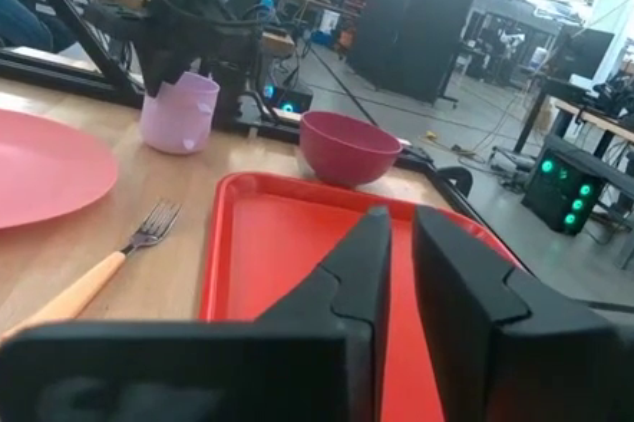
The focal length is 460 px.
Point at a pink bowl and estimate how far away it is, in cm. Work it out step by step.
Pixel: (352, 151)
Endpoints: (300, 137), (391, 167)
Size in the image = √((391 - 300)² + (167 - 137)²) = 96 px
True size ≈ 13.5 cm
Depth = focal length × true size / size in the image = 460 × 13.5 / 96 = 64.7 cm
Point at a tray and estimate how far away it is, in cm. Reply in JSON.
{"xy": [281, 220], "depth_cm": 51.5}
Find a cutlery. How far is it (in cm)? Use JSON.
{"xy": [72, 300], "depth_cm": 31.0}
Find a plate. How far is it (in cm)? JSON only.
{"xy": [2, 170], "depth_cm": 43.5}
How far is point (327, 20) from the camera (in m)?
5.645
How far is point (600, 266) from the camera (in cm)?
315.3
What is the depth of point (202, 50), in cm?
51.6
